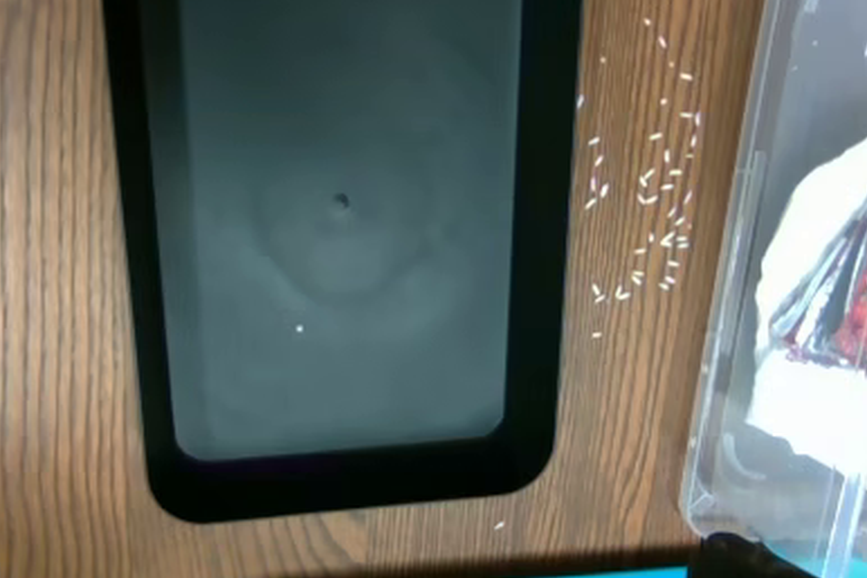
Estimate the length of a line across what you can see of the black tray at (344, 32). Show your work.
Real span ~ 20.6 cm
Edges: (124, 210), (567, 207)
Span in pixels = sqrt((567 - 124)**2 + (210 - 207)**2) = 443 px
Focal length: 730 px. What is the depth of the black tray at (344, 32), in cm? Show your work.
Distance from the camera = focal length * real span / span in pixels = 730 * 20.6 / 443 = 33.9 cm
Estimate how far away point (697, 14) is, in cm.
34.0
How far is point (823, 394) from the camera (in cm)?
36.6
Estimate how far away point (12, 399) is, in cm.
33.5
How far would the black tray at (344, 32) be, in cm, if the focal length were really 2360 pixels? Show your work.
Distance from the camera = focal length * real span / span in pixels = 2360 * 20.6 / 443 = 109.7 cm
